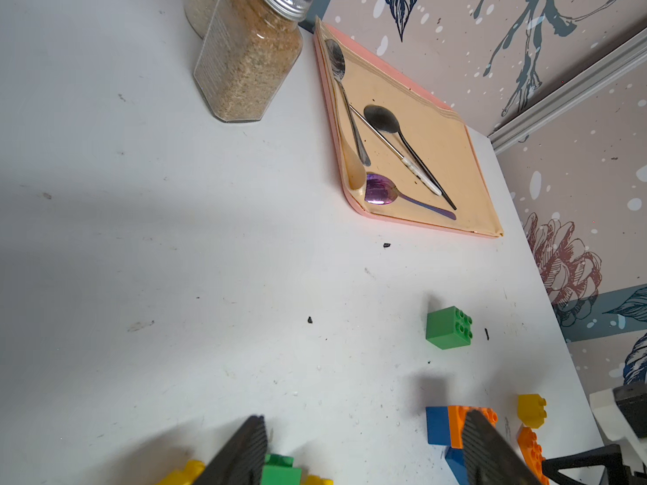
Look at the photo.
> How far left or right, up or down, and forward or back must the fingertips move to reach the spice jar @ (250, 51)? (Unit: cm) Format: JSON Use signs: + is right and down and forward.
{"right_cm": -7.8, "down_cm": -11.5, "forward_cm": 18.4}
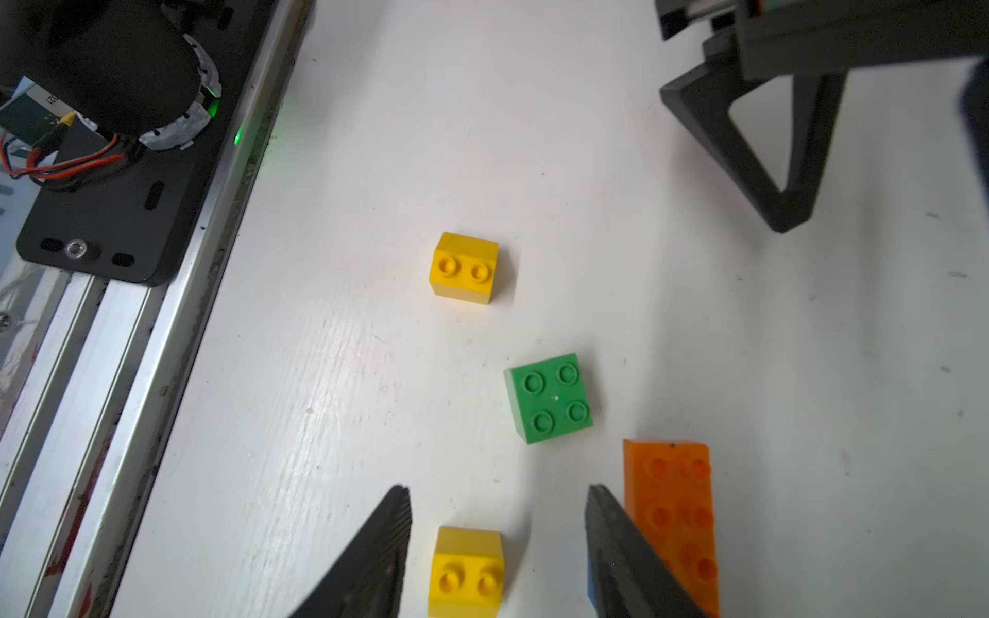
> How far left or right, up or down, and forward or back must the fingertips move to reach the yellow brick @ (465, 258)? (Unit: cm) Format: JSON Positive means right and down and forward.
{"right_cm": -1.6, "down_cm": -3.0, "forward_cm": 10.3}
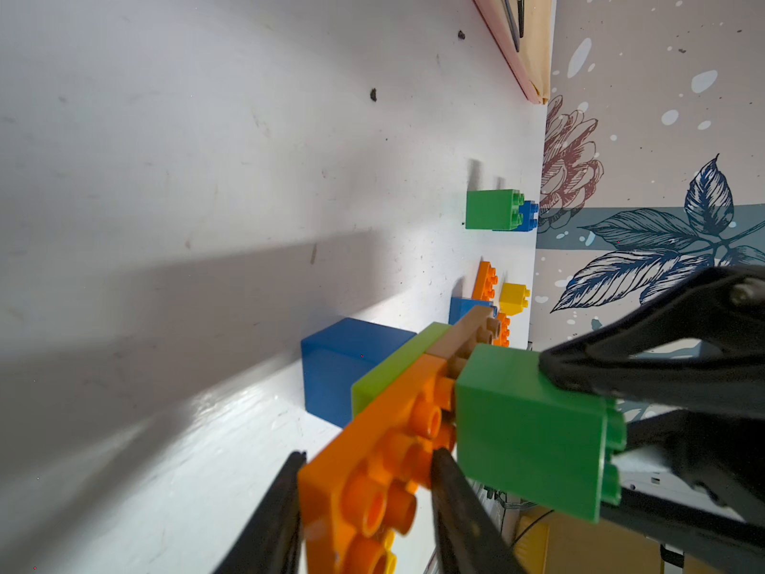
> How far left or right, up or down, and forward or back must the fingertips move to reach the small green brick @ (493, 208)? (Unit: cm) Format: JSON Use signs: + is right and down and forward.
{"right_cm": 11.0, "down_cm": -1.5, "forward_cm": 21.2}
